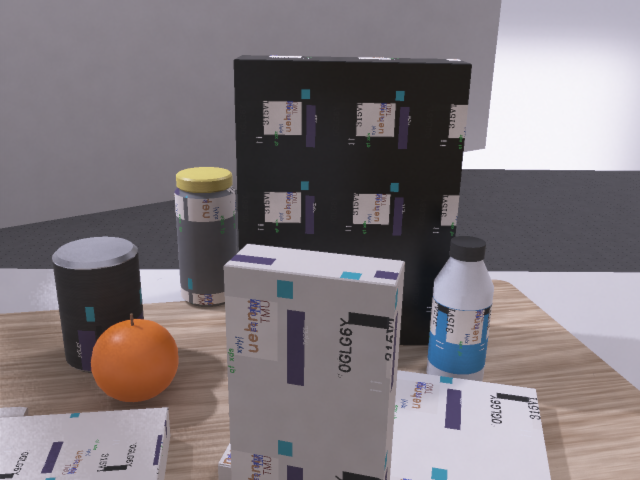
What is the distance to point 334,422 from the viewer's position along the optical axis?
0.346 m

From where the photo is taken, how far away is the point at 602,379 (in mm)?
581

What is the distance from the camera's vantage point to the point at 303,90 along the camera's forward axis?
0.548m

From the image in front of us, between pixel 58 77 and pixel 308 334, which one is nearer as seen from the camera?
pixel 308 334

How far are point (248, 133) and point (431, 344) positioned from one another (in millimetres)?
252

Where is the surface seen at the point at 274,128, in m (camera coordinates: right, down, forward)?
(-0.041, -0.100, 0.560)

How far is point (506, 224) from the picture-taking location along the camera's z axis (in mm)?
3742

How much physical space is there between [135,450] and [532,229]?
11.527ft

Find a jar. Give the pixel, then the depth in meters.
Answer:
(205,232), 0.672 meters

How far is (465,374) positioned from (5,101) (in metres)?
3.434

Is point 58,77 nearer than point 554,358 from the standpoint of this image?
No

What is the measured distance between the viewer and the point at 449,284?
538 mm

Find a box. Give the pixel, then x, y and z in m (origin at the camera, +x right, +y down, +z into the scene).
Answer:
(354,162), at (0.031, -0.071, 0.570)

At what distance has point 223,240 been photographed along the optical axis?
26.94 inches

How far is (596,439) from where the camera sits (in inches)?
19.61

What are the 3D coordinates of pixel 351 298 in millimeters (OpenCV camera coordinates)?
(16, 30, 319)

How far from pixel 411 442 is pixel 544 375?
188 mm

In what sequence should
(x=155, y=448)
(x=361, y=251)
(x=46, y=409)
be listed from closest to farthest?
1. (x=155, y=448)
2. (x=46, y=409)
3. (x=361, y=251)

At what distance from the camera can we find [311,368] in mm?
339
